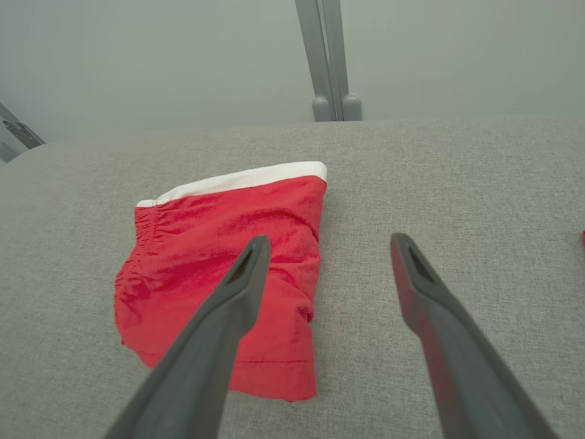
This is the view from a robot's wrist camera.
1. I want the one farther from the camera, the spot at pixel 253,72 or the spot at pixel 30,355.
spot at pixel 253,72
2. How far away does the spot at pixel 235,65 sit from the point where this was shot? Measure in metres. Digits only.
0.647
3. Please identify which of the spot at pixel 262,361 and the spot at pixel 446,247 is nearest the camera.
spot at pixel 262,361
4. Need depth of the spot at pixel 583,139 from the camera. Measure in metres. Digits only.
0.278
